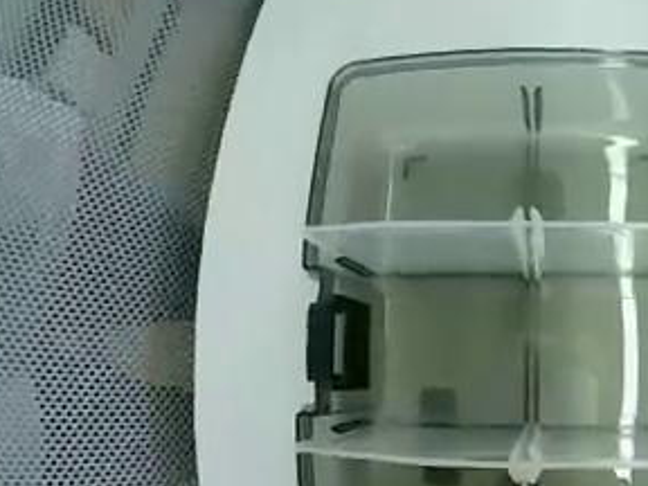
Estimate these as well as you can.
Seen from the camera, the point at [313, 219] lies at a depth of 126 millimeters.
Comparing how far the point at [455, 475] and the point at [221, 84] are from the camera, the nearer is the point at [455, 475].
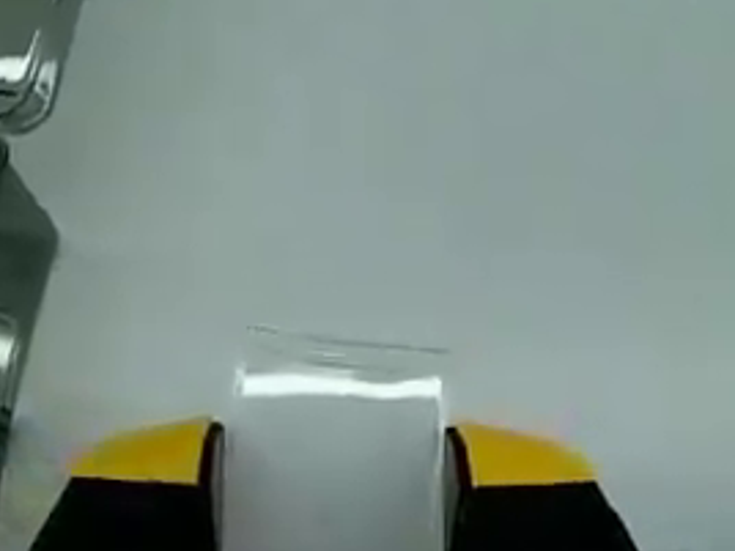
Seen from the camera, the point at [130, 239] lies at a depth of 143 millimeters.
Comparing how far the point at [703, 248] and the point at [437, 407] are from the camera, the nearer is the point at [437, 407].
